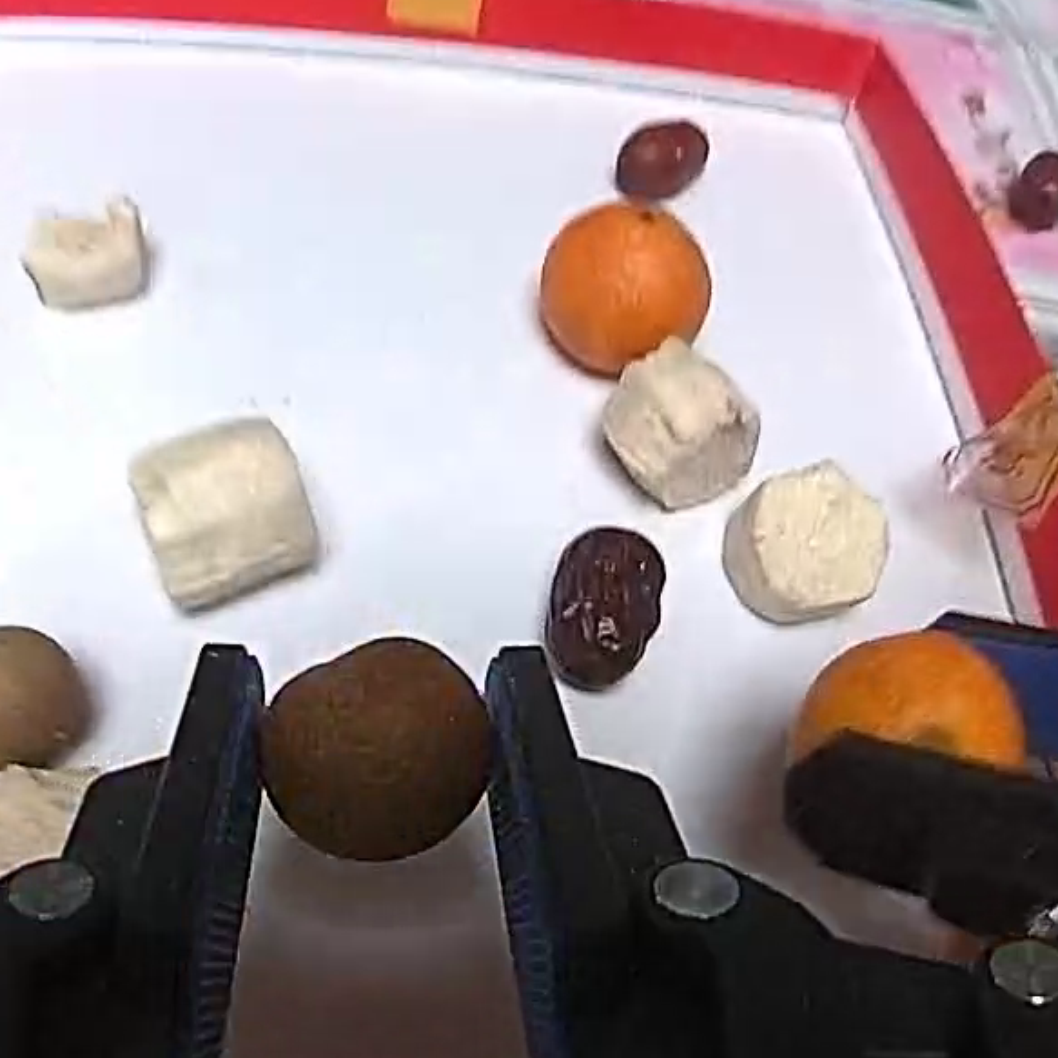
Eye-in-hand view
- Looking at the frame, which way is the small brown round fruit at pixel (x=369, y=735) from the orange fruit at pixel (x=621, y=285), up or down?
(A) down (B) up
- A
- Does sliding the small brown round fruit at pixel (x=369, y=735) across to the orange fruit at pixel (x=621, y=285) bring it closer to the camera or take it farther from the camera?
(A) closer (B) farther
- B
- On the image's horizontal axis, does the small brown round fruit at pixel (x=369, y=735) fall left or right of the orange fruit at pixel (x=621, y=285)?
(A) right (B) left
- B
- Hey, quick question: would the small brown round fruit at pixel (x=369, y=735) be narrow enough for the gripper if the fingers open to 1 cm?
(A) No (B) Yes
- A
